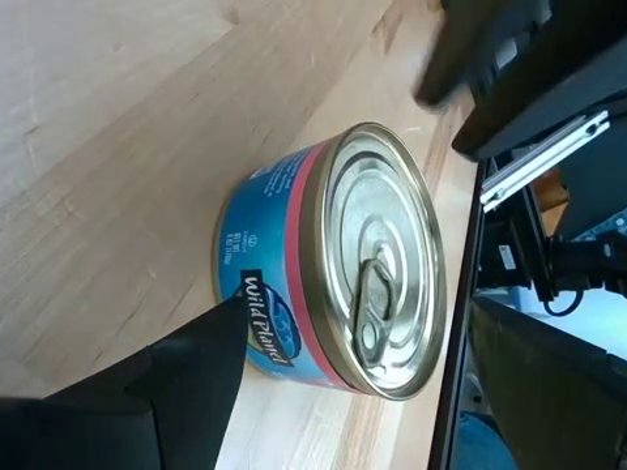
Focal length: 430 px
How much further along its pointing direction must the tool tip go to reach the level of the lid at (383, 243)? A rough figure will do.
Moving straight along its axis, the tool tip reaches the level of the lid at (383, 243) after 1in.
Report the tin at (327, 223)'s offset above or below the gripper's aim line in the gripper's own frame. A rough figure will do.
The up/down offset of the tin at (327, 223) from the tool axis, in the gripper's own frame, is 1in up.
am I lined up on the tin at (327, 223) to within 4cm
yes
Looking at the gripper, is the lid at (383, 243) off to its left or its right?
The lateral correction needed for the lid at (383, 243) is to the right.
